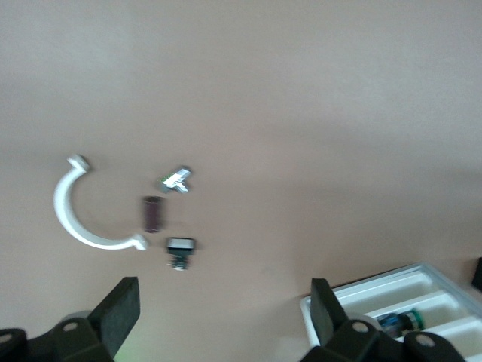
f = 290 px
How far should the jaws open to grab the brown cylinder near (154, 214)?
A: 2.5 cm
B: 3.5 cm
B
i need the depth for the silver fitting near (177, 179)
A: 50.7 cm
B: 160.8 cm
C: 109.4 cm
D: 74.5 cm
A
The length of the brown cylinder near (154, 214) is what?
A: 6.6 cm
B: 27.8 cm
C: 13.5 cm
A
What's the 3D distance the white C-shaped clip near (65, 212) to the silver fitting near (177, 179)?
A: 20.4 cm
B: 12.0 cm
A
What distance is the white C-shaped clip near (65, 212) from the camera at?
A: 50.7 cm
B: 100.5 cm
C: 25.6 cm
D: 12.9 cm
A
